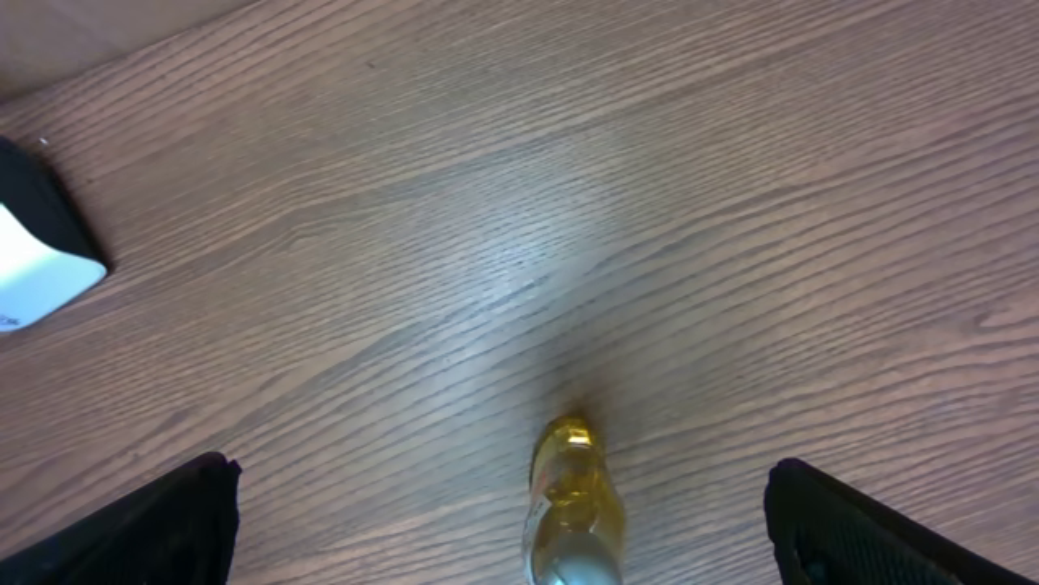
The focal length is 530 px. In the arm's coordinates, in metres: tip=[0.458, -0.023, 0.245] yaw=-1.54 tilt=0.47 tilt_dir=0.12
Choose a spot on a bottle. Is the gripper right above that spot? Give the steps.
Bottle: pixel (575, 517)
Where the gripper would land: (533, 360)
Error right in the image: about 0.019 m
Error up in the image: about -0.048 m
Image right, in the arm's axes = (cos(yaw), sin(yaw)) = (cos(-1.54), sin(-1.54)) = (0.031, -1.000)
Image up, in the arm's axes = (-sin(yaw), cos(yaw)) = (1.000, 0.031)
Move = error right * image right + error up * image up = 0.019 * (0.031, -1.000) + (-0.048) * (1.000, 0.031) = (-0.047, -0.020) m
Goal = tip + move = (0.458, -0.023) + (-0.047, -0.020) = (0.411, -0.043) m
Distance to move = sqrt((-0.047)^2 + (-0.020)^2) = 0.051 m
Lined up (within 0.02 m)? 0.051 >= 0.02, so no
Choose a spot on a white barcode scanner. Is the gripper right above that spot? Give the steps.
White barcode scanner: pixel (52, 267)
Where the gripper would land: (533, 360)
Error right in the image: about -0.304 m
Error up in the image: about 0.057 m
Image right, in the arm's axes = (cos(yaw), sin(yaw)) = (cos(-1.54), sin(-1.54)) = (0.031, -1.000)
Image up, in the arm's axes = (-sin(yaw), cos(yaw)) = (1.000, 0.031)
Move = error right * image right + error up * image up = -0.304 * (0.031, -1.000) + 0.057 * (1.000, 0.031) = (0.048, 0.306) m
Goal = tip + move = (0.458, -0.023) + (0.048, 0.306) = (0.506, 0.283) m
Distance to move = sqrt(0.048^2 + 0.306^2) = 0.310 m
Lined up (within 0.02 m)? 0.310 >= 0.02, so no
